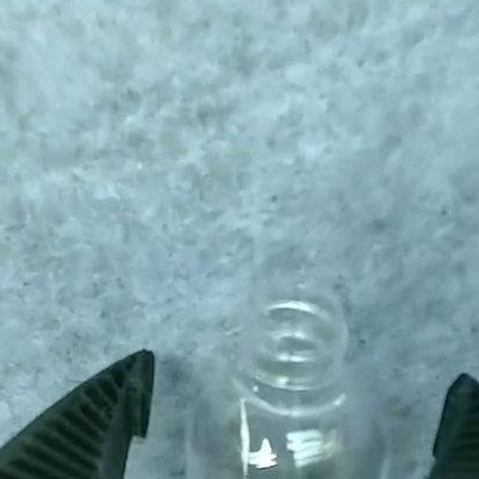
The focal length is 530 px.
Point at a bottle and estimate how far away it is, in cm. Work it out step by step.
Position in the image: (286, 446)
Edge pixels: (194, 408), (380, 416)
Span in the image = √((380 − 194)² + (416 − 408)²) = 186 px
Actual span ≈ 4.4 cm
Distance from the camera = focal length × actual span ÷ span in the image = 530 × 4.4 ÷ 186 = 12.5 cm
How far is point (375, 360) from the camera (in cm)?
12.3
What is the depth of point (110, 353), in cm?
12.4
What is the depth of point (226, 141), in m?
0.104
